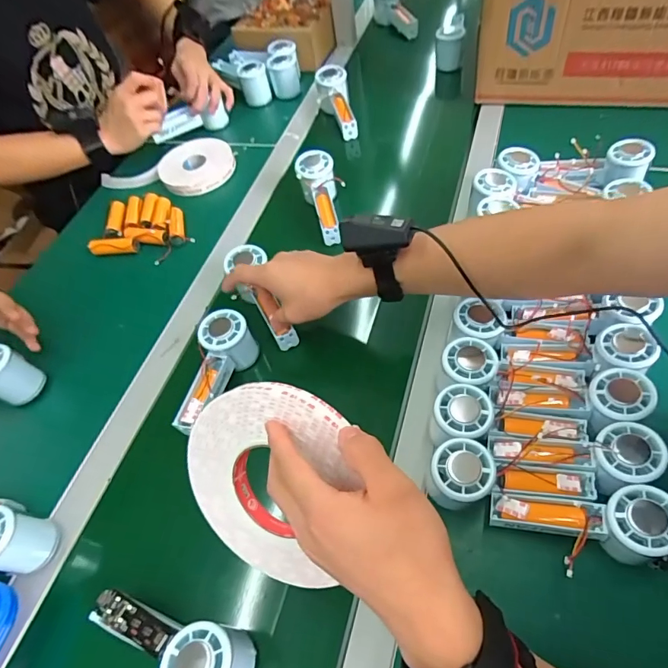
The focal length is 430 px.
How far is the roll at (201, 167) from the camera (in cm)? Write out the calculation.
Endpoints: (157, 167), (235, 167)
Real span ≈ 13.6 cm
Span in the image = 235 − 157 = 78 px
Depth = focal length × real span ÷ span in the image = 430 × 13.6 ÷ 78 = 75.0 cm
